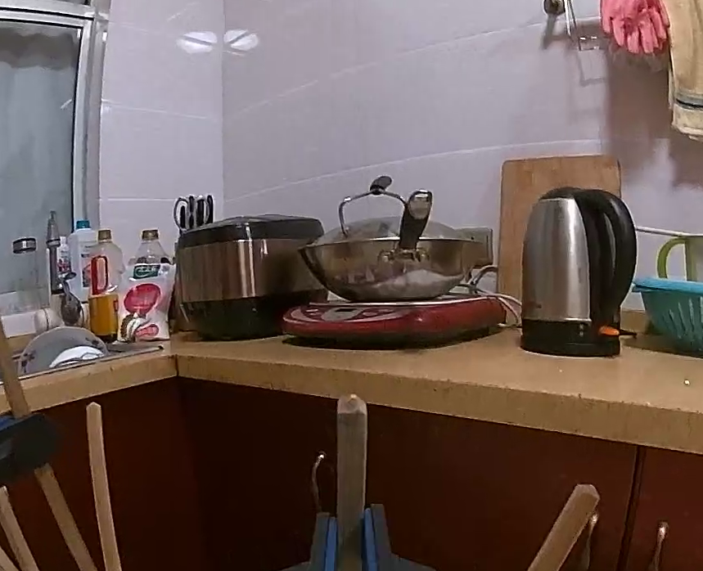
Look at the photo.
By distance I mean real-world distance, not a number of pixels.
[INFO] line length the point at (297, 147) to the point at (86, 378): 36.8 in.
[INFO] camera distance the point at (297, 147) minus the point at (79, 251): 11.5 in.
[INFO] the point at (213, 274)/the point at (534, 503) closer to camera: The point at (534, 503).
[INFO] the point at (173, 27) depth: 58.4 in.
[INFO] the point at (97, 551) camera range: 25.9 in.
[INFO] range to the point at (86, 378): 27.1 in.
